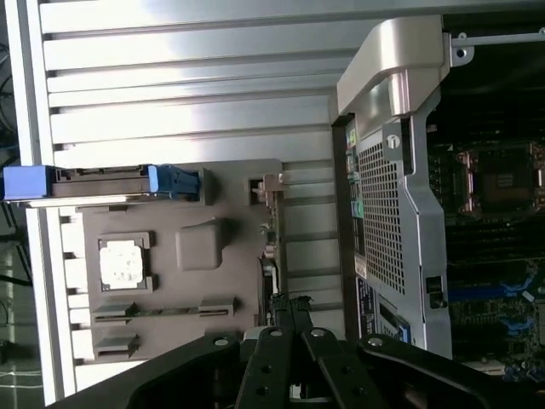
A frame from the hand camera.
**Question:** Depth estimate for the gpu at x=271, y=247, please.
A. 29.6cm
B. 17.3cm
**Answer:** A

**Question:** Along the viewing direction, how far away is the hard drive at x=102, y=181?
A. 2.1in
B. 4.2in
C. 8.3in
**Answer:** C

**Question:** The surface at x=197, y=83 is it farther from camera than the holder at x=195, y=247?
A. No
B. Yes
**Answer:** B

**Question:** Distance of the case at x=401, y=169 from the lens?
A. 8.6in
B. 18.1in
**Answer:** A

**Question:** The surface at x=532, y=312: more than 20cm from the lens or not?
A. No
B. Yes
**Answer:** B

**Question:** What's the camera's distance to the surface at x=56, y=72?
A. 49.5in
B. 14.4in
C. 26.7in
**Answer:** B

